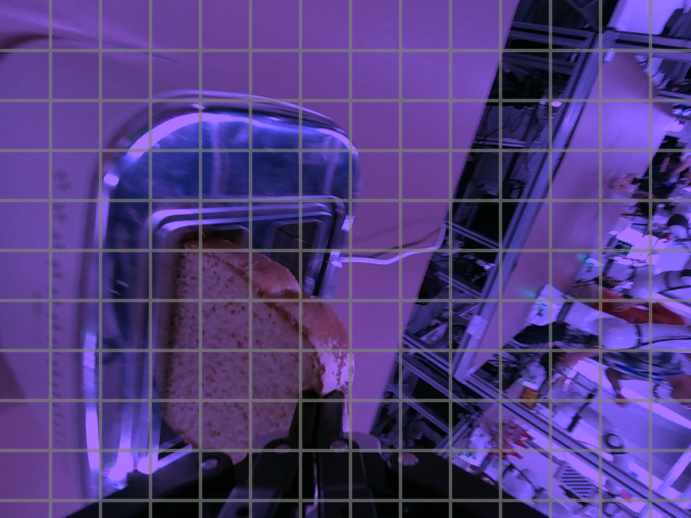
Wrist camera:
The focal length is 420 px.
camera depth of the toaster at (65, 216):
163 mm
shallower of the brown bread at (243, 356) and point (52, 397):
the brown bread at (243, 356)
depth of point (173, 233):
169 mm
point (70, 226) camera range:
161 mm
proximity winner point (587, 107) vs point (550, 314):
point (587, 107)
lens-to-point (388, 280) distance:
722 mm
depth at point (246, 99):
176 mm
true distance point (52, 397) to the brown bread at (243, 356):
114 mm
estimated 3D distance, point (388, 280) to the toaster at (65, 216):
590 mm
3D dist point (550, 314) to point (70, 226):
2017 mm
